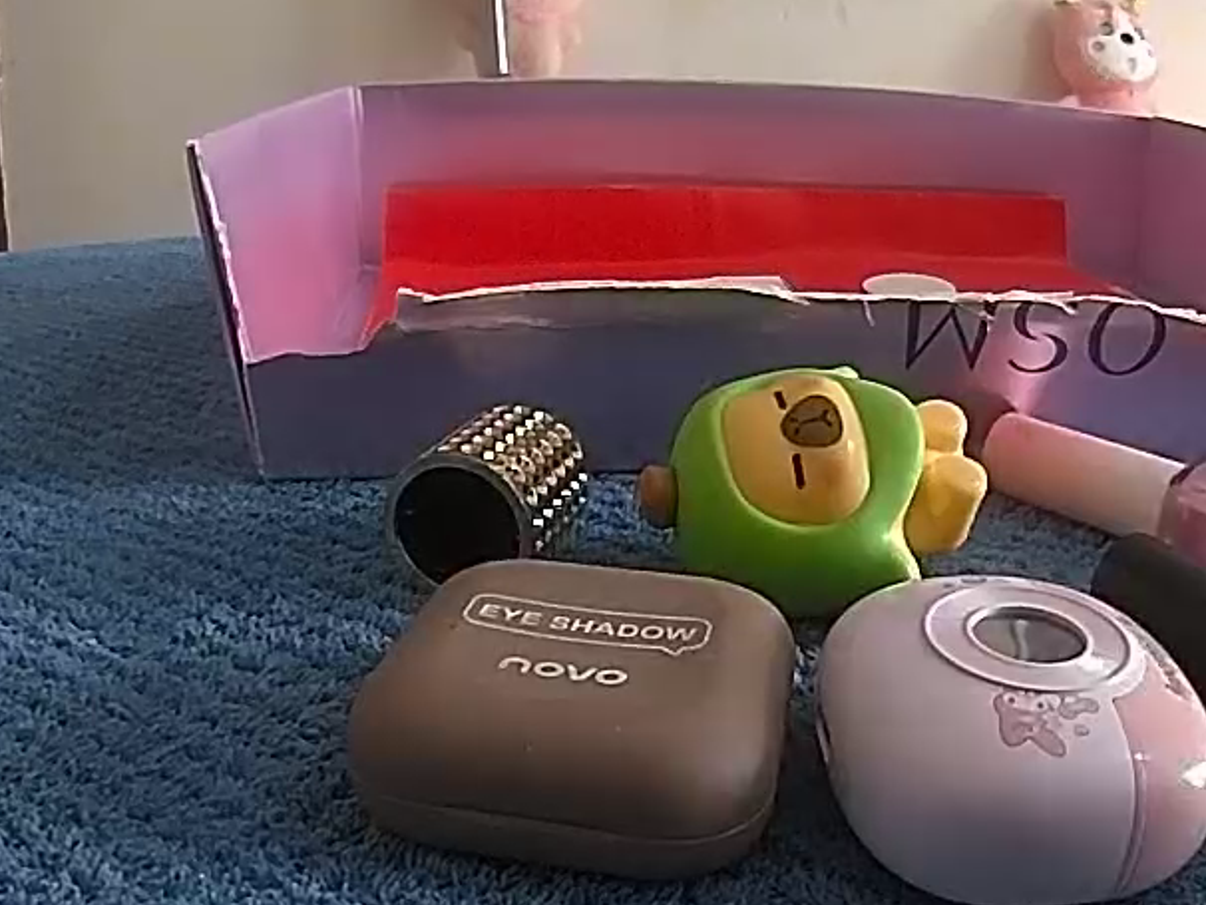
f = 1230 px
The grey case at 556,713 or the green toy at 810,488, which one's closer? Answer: grey case
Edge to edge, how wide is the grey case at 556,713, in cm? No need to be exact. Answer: 5
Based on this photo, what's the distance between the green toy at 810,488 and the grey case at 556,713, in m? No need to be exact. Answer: 0.06
